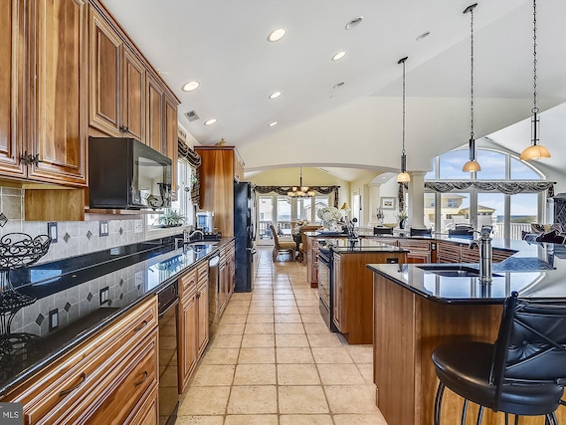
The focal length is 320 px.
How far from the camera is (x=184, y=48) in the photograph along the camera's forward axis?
243 cm

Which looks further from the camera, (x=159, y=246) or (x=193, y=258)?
(x=159, y=246)

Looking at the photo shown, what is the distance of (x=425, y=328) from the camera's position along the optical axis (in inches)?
61.4

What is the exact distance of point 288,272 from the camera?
678 centimetres

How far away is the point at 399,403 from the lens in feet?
5.65

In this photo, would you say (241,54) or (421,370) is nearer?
(421,370)

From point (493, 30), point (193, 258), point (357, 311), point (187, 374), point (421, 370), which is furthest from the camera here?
point (493, 30)

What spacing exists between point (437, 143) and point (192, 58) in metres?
6.15

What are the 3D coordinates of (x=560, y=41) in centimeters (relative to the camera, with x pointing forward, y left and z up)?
(471, -402, 248)

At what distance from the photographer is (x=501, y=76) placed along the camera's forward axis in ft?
18.9

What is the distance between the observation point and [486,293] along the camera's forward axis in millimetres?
1376

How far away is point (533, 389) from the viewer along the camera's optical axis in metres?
1.12

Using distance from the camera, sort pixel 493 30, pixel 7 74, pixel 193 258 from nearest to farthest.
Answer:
pixel 7 74 < pixel 193 258 < pixel 493 30

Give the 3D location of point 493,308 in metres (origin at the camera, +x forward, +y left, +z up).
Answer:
(1.56, -1.02, -0.46)

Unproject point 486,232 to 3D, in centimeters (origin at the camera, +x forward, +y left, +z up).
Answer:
(161, -102, -10)

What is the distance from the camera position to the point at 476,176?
10.0 m

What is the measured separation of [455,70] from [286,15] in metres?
4.50

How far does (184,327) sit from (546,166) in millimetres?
11896

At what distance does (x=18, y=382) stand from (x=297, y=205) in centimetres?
1176

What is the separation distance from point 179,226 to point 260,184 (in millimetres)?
8123

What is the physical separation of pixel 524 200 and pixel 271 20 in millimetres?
11168

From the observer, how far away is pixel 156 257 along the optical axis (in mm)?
2508

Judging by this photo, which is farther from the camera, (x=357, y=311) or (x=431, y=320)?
(x=357, y=311)
